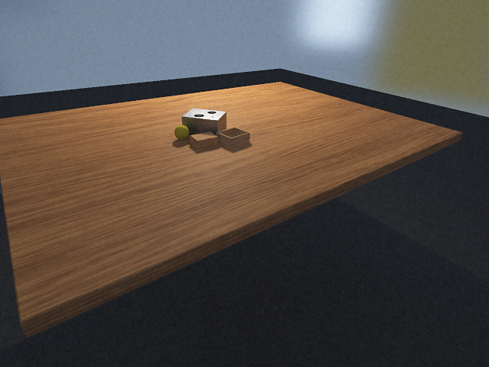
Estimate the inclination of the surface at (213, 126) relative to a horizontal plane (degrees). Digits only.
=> 90
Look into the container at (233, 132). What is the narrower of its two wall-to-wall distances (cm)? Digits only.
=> 5.4
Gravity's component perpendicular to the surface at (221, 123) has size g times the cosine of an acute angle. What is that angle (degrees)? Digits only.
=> 89
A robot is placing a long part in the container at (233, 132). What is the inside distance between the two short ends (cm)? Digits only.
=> 6.3
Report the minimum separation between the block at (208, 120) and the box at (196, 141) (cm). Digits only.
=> 1.0
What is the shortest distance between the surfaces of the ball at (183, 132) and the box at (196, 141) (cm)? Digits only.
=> 1.8
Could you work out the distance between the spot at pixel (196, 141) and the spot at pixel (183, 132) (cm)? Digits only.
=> 6.1
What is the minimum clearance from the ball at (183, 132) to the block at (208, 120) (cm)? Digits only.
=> 1.4
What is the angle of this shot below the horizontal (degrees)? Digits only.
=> 29
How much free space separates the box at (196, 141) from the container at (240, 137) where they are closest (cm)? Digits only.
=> 0.8
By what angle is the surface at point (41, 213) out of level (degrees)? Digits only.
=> 0
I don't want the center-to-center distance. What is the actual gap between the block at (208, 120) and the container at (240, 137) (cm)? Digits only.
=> 1.1
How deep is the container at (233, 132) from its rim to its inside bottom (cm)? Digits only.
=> 2.3
